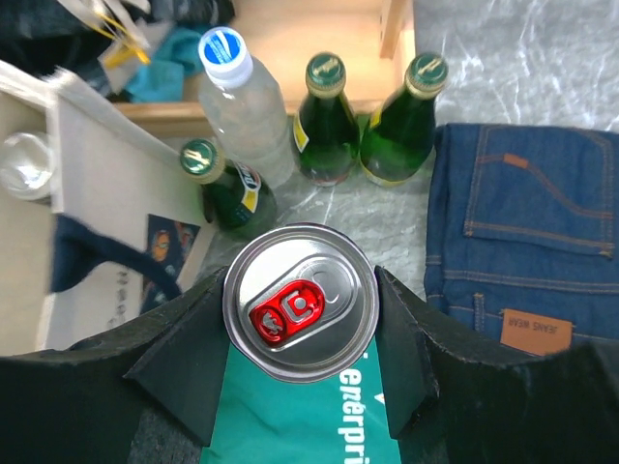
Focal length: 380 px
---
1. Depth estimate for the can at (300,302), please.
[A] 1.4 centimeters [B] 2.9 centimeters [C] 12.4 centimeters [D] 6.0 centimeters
[C] 12.4 centimeters
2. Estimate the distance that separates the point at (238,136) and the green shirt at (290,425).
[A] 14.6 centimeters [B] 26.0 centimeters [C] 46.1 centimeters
[B] 26.0 centimeters
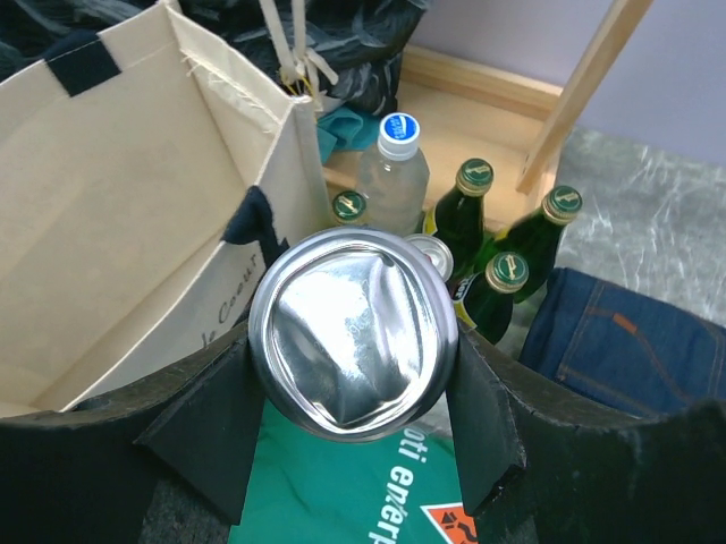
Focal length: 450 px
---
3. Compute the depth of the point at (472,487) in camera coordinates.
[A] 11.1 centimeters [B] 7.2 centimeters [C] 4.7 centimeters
[A] 11.1 centimeters
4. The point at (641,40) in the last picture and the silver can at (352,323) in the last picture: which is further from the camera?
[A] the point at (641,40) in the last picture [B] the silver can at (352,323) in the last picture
[A] the point at (641,40) in the last picture
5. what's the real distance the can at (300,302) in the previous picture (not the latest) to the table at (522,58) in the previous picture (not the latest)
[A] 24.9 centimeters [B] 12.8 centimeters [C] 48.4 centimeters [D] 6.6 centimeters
[C] 48.4 centimeters
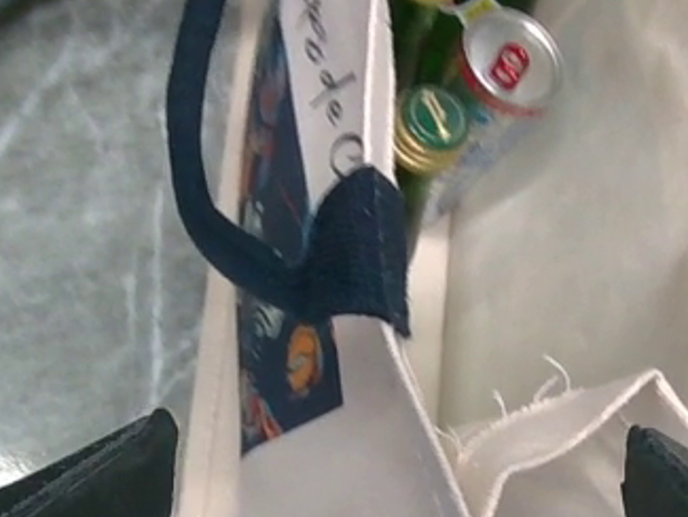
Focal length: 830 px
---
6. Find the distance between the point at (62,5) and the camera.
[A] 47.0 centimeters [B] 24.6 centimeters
[A] 47.0 centimeters
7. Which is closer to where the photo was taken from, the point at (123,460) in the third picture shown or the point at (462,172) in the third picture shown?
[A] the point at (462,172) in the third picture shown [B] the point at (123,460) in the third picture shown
[B] the point at (123,460) in the third picture shown
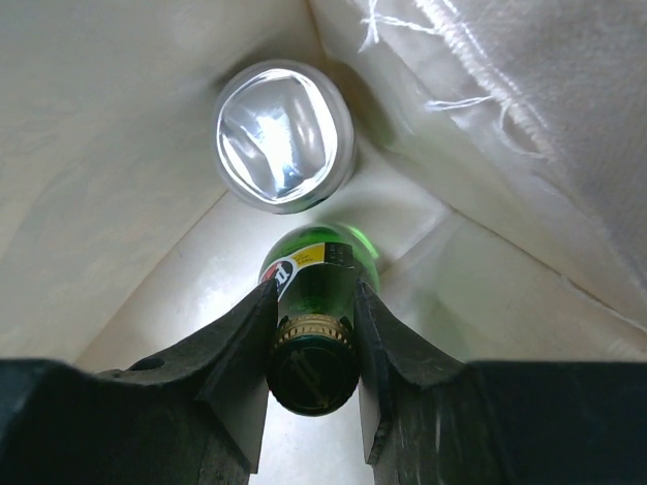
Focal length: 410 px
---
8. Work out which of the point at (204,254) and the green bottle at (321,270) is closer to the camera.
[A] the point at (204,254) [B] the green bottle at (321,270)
[B] the green bottle at (321,270)
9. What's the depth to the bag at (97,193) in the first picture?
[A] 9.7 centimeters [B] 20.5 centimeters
[B] 20.5 centimeters
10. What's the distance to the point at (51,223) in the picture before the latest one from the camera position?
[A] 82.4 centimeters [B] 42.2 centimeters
[B] 42.2 centimeters
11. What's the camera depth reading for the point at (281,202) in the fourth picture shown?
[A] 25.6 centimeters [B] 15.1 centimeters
[B] 15.1 centimeters
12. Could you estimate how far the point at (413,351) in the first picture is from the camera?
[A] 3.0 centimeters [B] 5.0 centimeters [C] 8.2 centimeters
[C] 8.2 centimeters
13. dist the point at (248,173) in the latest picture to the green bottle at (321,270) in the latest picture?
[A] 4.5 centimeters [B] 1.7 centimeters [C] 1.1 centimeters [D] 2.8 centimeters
[A] 4.5 centimeters
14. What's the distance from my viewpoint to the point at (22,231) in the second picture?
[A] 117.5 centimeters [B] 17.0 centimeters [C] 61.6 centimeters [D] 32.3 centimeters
[D] 32.3 centimeters
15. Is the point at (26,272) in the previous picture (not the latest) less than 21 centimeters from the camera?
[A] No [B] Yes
[A] No
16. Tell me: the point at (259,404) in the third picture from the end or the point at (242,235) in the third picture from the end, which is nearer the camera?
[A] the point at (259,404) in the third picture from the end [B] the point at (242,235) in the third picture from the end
[A] the point at (259,404) in the third picture from the end
